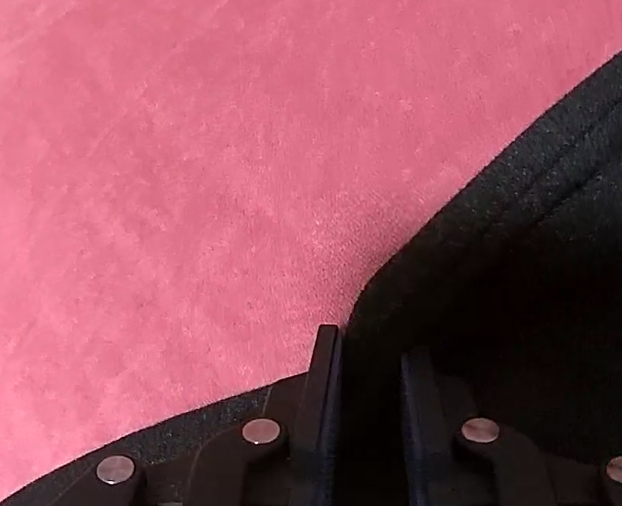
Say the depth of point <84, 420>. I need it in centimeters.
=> 15.2 centimeters, roughly.
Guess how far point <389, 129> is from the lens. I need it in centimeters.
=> Maybe 13.3 centimeters.
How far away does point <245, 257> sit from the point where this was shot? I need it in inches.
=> It's 5.5 inches away.
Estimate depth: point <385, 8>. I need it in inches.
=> It's 5.8 inches away.
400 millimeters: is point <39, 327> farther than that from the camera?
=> No
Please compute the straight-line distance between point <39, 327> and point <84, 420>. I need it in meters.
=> Just about 0.048 meters.
